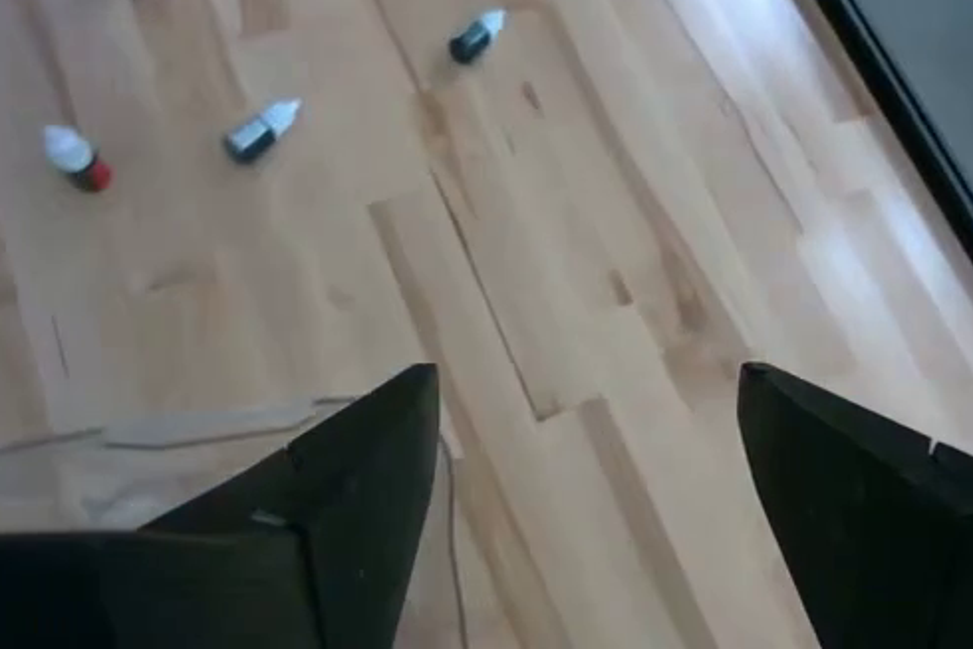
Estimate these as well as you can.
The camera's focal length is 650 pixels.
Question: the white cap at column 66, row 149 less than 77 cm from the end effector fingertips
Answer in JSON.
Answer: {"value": true}

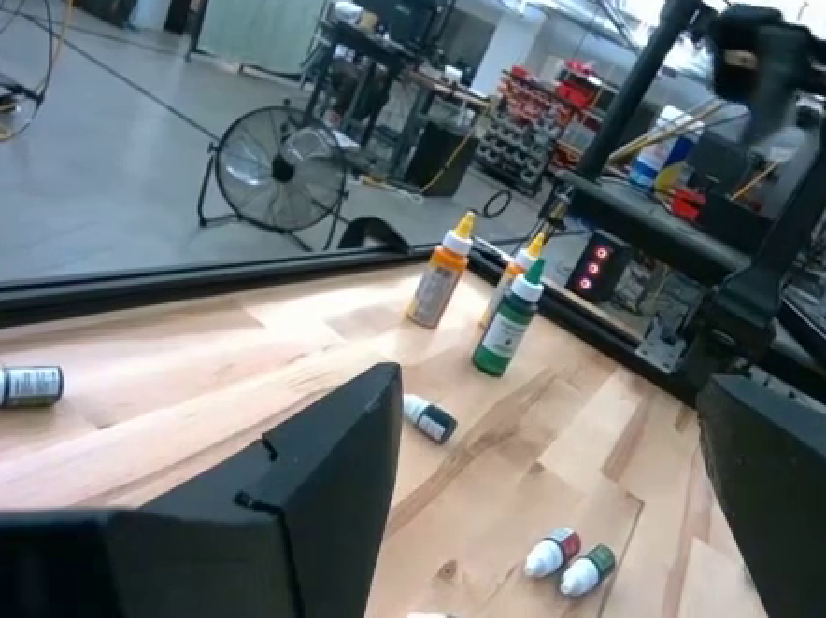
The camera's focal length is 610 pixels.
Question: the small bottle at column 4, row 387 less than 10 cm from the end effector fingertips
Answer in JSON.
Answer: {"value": false}

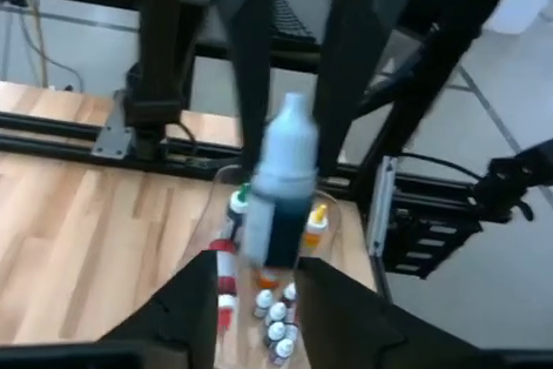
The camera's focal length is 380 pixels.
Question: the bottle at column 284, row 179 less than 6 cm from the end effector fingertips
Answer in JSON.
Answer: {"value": true}

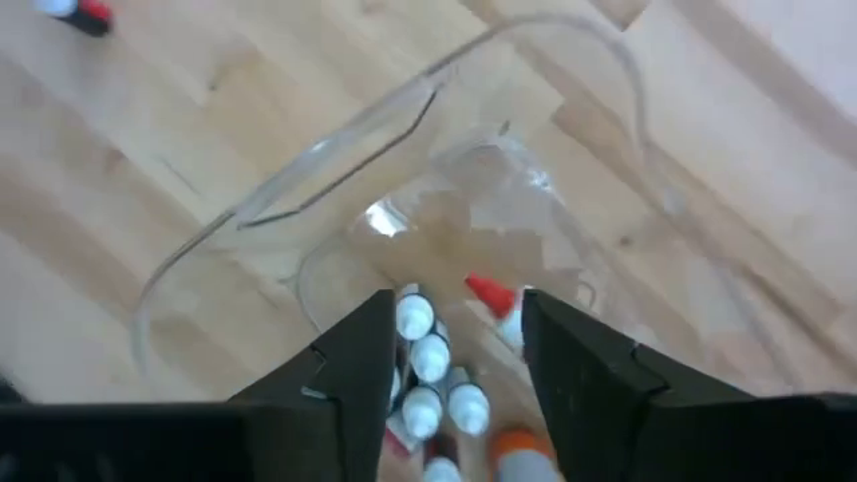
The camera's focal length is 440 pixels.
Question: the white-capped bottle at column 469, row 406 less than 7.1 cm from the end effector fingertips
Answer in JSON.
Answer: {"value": false}

